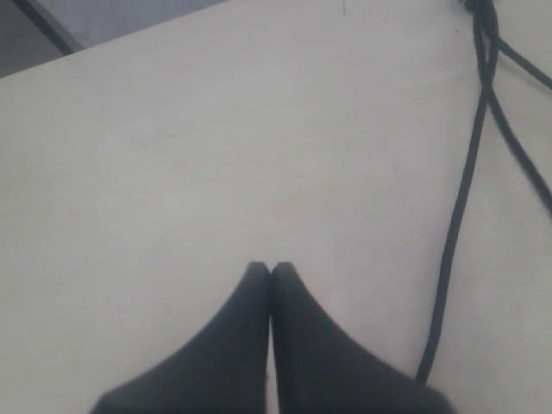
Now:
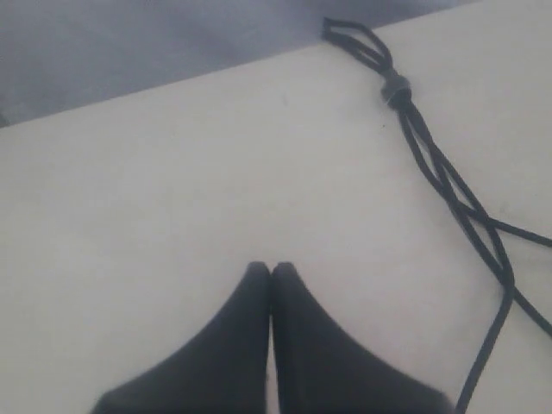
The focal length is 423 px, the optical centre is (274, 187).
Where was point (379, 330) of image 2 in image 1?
[424, 254]
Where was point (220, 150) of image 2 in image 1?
[270, 68]
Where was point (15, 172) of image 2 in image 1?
[83, 94]
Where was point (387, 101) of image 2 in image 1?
[463, 2]
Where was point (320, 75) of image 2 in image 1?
out of view
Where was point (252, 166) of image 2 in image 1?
[302, 83]
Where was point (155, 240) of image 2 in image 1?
[202, 158]
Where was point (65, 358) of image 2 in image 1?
[119, 261]
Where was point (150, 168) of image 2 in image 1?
[201, 88]
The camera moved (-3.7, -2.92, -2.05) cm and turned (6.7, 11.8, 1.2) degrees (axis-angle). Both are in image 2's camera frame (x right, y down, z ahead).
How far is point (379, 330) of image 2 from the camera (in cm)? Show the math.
Same point in image 1: (424, 254)
Lens distortion: small
Corrected for the turn = (424, 254) rotated by (-6.7, -11.8, -1.2) degrees = (336, 299)
Parallax in x = 336 − 379 = -43 px
Pixels from centre = 336 − 274 = 62 px
Depth = (focal length × move right − pixels from centre × move ahead) / parallax = (423 × (-3.7) − 62 × (-2.05)) / (-43) = (-1565.1 − (-127.1)) / (-43) = -1438 / (-43) = 33.4 cm
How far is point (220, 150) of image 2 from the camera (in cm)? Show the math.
Same point in image 1: (270, 68)
Lens distortion: small
Corrected for the turn = (270, 68) rotated by (-6.7, -11.8, -1.2) degrees = (181, 119)
Parallax in x = 181 − 220 = -39 px
Pixels from centre = 181 − 274 = -93 px
Depth = (focal length × move right − pixels from centre × move ahead) / parallax = (423 × (-3.7) − (-93) × (-2.05)) / (-39) = (-1565.1 − 190.65) / (-39) = -1755.75 / (-39) = 45.0 cm
